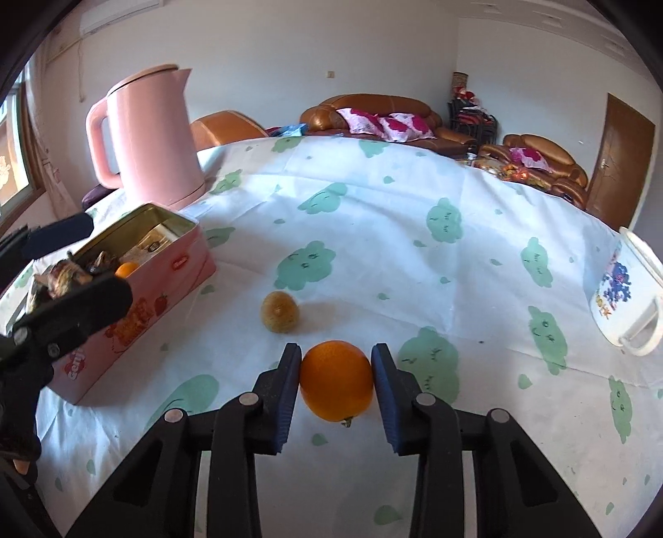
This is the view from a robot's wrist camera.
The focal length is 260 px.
**Question:** So that the arms' paths don't cross, which object should the right-hand arm in the image handle, the brown fruit at (279, 311) or the pink kettle? Format: JSON
**Answer:** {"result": "the brown fruit"}

**Question:** When the pink kettle is pulled away from the brown fruit at (279, 311), which side of the pink kettle goes last, right or left? Format: JSON
**Answer:** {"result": "right"}

**Question:** If a depth map placed the orange at (335, 374) at the distance where the brown fruit at (279, 311) really is, would the mapped distance for the orange at (335, 374) be too low or too high? Format: JSON
**Answer:** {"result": "too high"}

